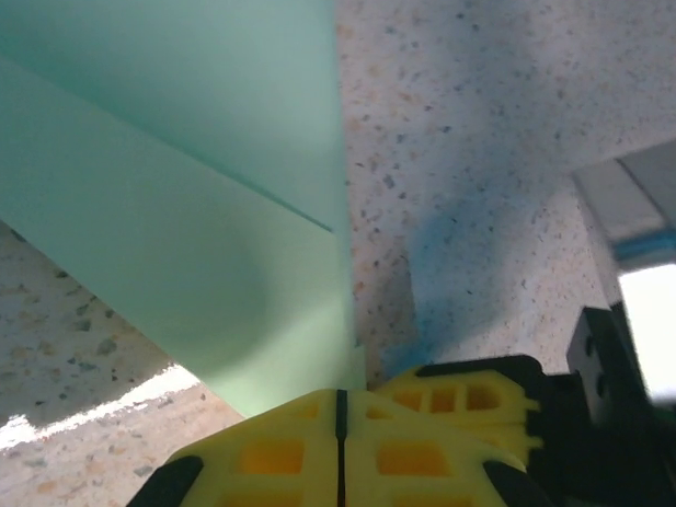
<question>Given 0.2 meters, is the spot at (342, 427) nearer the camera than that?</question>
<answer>Yes</answer>
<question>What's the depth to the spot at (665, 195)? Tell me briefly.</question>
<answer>0.08 meters from the camera.</answer>
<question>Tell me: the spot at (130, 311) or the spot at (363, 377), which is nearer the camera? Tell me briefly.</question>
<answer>Going with the spot at (130, 311).</answer>
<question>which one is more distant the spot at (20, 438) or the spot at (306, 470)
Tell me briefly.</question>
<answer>Probably the spot at (20, 438).</answer>
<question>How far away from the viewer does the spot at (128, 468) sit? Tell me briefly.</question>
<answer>The depth is 0.10 meters.</answer>
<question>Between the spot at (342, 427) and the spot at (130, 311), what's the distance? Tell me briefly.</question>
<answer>Looks like 0.05 meters.</answer>
